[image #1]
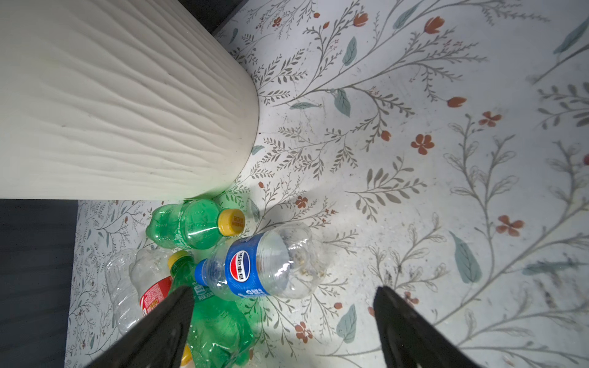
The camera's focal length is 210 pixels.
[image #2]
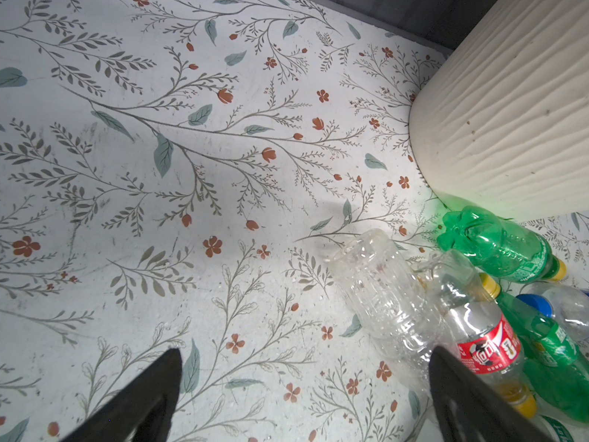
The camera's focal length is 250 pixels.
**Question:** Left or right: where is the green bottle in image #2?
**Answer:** right

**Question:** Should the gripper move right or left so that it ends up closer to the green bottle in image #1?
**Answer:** left

